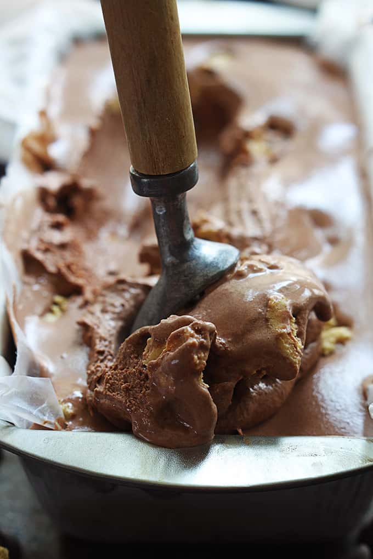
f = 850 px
[request] Estimate the distance between the camera and the spot at (33, 200). In cm, please. Format: JSON
[reply] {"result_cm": 37.5}
[request] Work out how far the scoop of ice cream at (209, 347) is from the camera's viewpoint. In cm, please. Format: JSON
[reply] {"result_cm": 26.3}
[request] Which is closer: the spot at (302, 410), the spot at (243, 211)? Format: JSON
[reply] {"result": "spot at (302, 410)"}
[request] how far apart the scoop of ice cream at (209, 347) and the spot at (119, 392)
In cm, please. Format: JSON
[reply] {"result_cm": 3.8}
[request] What's the depth of the spot at (119, 392) in this frame (cm)? Format: JSON
[reply] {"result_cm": 28.0}
[request] Estimate the distance that separates the spot at (243, 211) and the spot at (302, 410). In cm, please. Format: JSON
[reply] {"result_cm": 10.9}
